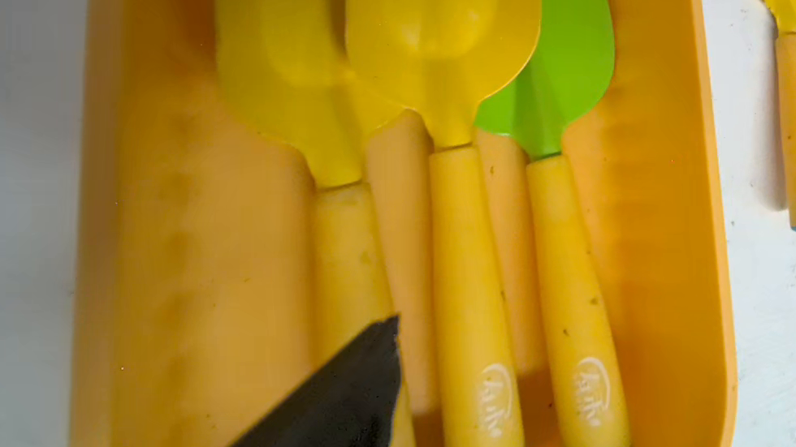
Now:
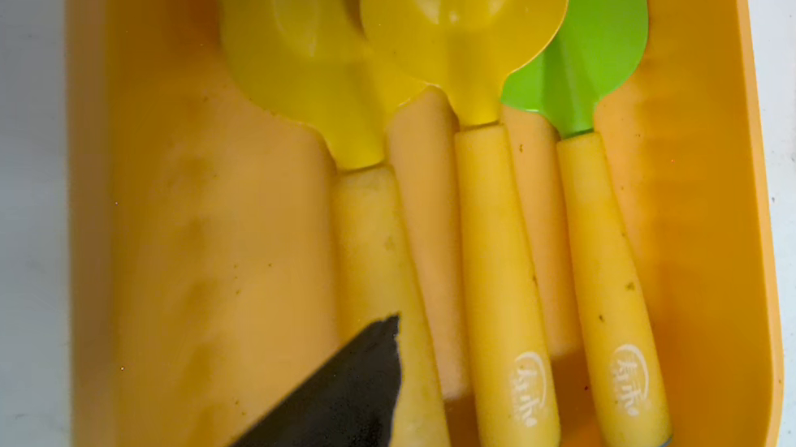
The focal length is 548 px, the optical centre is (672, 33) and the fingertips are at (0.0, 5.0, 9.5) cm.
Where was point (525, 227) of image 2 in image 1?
[495, 245]
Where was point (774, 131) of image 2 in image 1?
[732, 157]
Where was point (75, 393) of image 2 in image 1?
[73, 392]
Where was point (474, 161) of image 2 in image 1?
[447, 181]
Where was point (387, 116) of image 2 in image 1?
[366, 137]
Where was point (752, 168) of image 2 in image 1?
[709, 190]
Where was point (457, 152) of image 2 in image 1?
[431, 172]
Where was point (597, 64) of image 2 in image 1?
[565, 91]
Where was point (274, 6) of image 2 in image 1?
[266, 34]
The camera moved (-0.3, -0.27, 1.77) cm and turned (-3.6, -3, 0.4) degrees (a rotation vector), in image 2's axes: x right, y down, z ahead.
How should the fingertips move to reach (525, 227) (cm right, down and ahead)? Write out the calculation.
Same point in image 1: (495, 245)
Lens distortion: small, but non-square pixels can throw off triangulation
Depth by eye ≈ 18.7 cm
Right of the camera ≈ -5.0 cm
Down from the camera ≈ 6.2 cm
From the fingertips = (right, down, depth) − fingertips = (-5.0, 6.2, 18.7) − (0.0, 5.0, 9.5) = (-5.0, 1.2, 9.2) cm
Is that point where the fingertips would close? no
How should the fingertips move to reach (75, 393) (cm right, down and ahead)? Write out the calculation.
Same point in image 1: (73, 392)
Lens distortion: small
With the camera's turn undone = (73, 392) rotated by (3.6, 3, -0.4) degrees = (155, 332)
Disparity in x = 155 − 75 = 80 px
Pixels from centre = 155 − 672 = -517 px
Depth = (focal length × move right − pixels from centre × move ahead) ÷ disparity = (548 × (-0.3) − (-517) × 1.77) ÷ 80 = (-164.4 − (-915.09)) ÷ 80 = 750.69 ÷ 80 = 9.4 cm
Right of the camera ≈ -10.3 cm
Down from the camera ≈ 5.8 cm
From the fingertips = (right, down, depth) − fingertips = (-10.3, 5.8, 9.4) − (0.0, 5.0, 9.5) = (-10.3, 0.8, -0.1) cm
Is that point where the fingertips would close? no
